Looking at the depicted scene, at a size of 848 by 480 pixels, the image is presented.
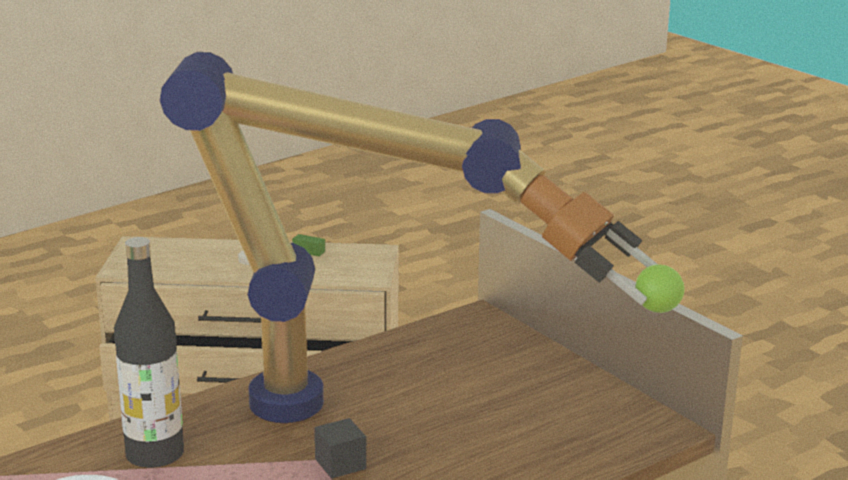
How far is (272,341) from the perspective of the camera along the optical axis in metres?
1.832

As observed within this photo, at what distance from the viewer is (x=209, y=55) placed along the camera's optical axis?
173.6cm

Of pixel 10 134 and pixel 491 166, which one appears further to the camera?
pixel 10 134

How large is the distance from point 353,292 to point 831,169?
9.322 feet

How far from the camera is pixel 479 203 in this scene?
4696mm

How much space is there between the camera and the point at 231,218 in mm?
1770

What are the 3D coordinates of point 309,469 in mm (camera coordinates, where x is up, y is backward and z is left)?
(-295, -1757, 147)

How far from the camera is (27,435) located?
331.2cm

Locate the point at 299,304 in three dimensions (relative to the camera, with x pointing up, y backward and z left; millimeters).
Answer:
(-85, -1790, 163)

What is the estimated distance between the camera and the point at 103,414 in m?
3.405

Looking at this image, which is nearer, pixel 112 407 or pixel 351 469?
pixel 351 469

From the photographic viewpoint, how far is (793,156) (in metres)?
5.152

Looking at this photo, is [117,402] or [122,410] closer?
[122,410]

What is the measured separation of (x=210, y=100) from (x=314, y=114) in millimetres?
139

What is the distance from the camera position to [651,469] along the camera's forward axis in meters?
1.781

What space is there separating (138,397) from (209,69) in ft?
1.379

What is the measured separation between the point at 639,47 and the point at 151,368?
193.01 inches

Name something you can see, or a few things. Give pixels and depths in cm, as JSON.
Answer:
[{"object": "block", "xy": [340, 448], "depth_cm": 172.6}]
